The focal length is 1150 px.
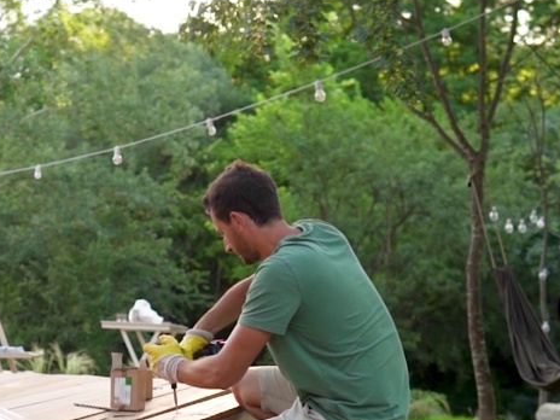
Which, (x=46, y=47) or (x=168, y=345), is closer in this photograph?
(x=168, y=345)

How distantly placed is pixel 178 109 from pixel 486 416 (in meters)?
10.9

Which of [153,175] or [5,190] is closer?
[5,190]

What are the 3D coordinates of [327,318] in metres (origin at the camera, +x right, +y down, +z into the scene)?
(0.14, 0.31, 3.32)

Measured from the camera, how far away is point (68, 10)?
15.5 meters

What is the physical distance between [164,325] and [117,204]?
10.1 meters

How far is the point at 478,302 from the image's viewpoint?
271 inches

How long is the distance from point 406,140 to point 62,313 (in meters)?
5.41

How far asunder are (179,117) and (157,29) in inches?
59.8

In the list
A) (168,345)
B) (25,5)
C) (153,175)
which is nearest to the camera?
(168,345)

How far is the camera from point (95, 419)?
3742 mm

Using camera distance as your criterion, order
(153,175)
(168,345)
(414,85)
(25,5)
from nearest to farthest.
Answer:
(168,345) → (414,85) → (25,5) → (153,175)

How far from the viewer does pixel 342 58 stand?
67.7ft

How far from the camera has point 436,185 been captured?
52.2ft

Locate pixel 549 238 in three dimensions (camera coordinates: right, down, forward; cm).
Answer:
(377, 41, 1631)

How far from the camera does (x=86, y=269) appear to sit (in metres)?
15.7

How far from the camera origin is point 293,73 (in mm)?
17666

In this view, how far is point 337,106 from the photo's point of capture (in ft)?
54.1

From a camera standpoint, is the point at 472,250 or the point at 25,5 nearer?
the point at 472,250

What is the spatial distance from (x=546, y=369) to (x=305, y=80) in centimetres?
1202

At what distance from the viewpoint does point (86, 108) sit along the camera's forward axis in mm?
15953

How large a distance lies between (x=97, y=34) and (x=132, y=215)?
8.53ft

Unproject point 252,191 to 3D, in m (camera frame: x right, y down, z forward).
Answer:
(-0.08, -0.05, 3.43)
